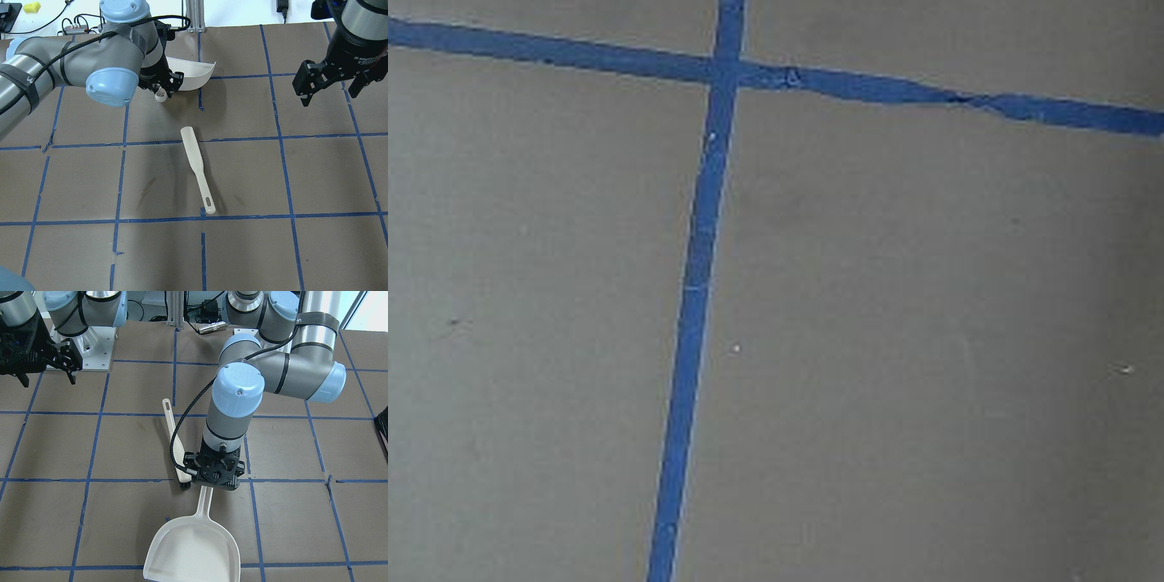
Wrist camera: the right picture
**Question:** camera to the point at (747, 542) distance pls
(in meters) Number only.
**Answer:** 0.493

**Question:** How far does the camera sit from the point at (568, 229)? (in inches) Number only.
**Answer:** 18.2

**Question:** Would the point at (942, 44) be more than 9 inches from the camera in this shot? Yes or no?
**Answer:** yes

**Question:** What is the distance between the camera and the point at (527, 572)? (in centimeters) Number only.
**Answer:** 48.8

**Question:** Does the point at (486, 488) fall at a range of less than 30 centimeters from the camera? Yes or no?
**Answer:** no

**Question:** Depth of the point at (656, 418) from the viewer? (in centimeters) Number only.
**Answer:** 48.0

